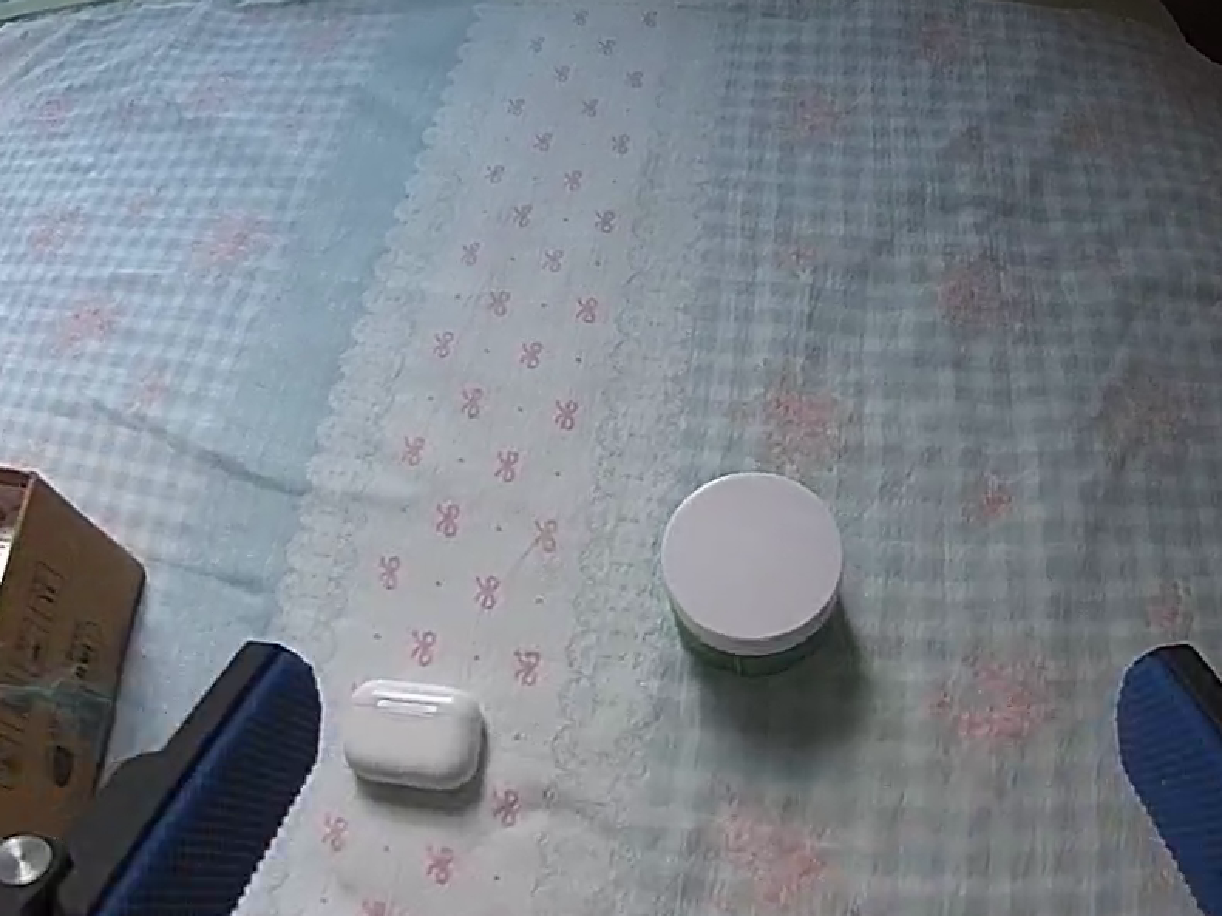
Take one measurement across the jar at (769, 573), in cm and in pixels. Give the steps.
Actual span: about 6.7 cm
Edges: (660, 573), (842, 573)
Span in pixels = 842 - 660 = 182 px
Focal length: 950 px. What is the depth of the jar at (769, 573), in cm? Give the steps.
Depth = focal length * actual span / span in pixels = 950 * 6.7 / 182 = 35.0 cm
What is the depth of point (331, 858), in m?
0.336
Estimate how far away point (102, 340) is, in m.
0.486
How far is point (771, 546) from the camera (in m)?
0.349
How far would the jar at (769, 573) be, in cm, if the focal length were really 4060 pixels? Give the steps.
Depth = focal length * actual span / span in pixels = 4060 * 6.7 / 182 = 149.5 cm
